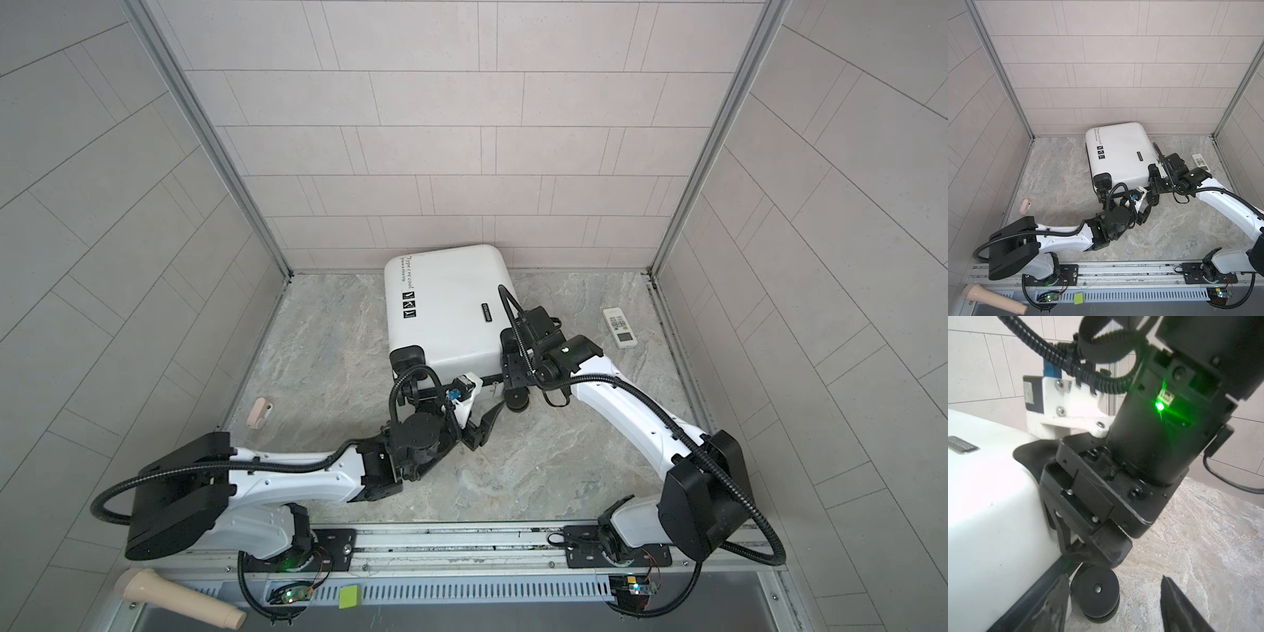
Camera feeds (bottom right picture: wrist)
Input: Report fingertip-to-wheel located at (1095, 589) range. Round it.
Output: Measured at the fingertips, my distance to the wheel located at (1095, 589) is 16 cm.
